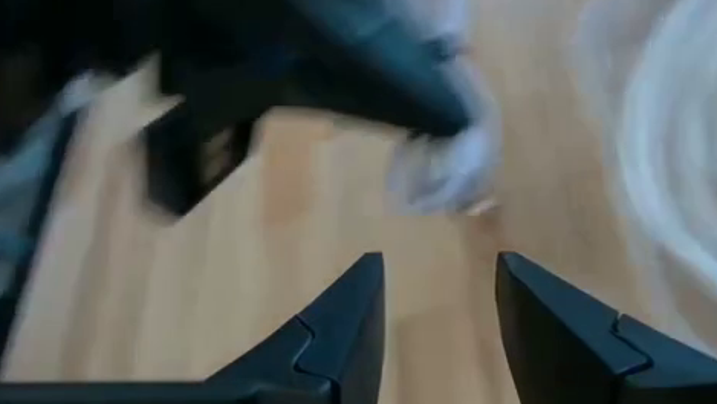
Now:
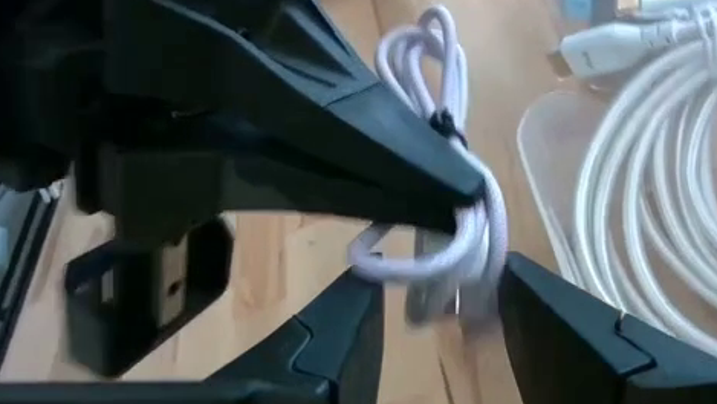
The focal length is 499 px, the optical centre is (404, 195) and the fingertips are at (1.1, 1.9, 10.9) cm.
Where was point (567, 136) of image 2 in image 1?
[622, 44]
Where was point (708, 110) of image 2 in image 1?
out of view
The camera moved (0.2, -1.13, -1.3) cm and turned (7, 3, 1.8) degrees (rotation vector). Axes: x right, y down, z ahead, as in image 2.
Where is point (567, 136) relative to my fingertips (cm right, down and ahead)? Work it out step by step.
Match in image 1: (622, 44)
Lens distortion: small
Without the rotation = (622, 44) rotated by (-7, -3, -1.8) degrees = (582, 105)
Parallax in y = 105 - 136 = -31 px
Pixels from centre = 105 - 195 = -90 px
Depth = (focal length · move down - pixels from centre · move ahead) / parallax = (499 · (-1.13) - (-90) · (-1.3)) / (-31) = (-563.87 - 117) / (-31) = -680.87 / (-31) = 22.0 cm
Right of the camera = (x - centre x) · depth / focal length = (567 - 404) · 22.0 / 499 = 7.2 cm
Down from the camera = (y - centre y) · depth / focal length = (136 - 195) · 22.0 / 499 = -2.6 cm
From the fingertips = (right, down, depth) - fingertips = (7.2, -2.6, 22.0) - (1.1, 1.9, 10.9) = (6.1, -4.5, 11.1) cm
Is that point where the fingertips would close? no
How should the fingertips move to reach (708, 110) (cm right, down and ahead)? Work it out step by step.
Match in image 1: out of view, so can't triangulate
Depth ≈ 19.0 cm
Right of the camera = (x - centre x) · depth / focal length = (708 - 404) · 19.0 / 499 = 11.6 cm
Down from the camera = (y - centre y) · depth / focal length = (110 - 195) · 19.0 / 499 = -3.2 cm
From the fingertips = (right, down, depth) - fingertips = (11.6, -3.2, 19.0) - (1.1, 1.9, 10.9) = (10.5, -5.1, 8.1) cm
Is that point where the fingertips would close? no
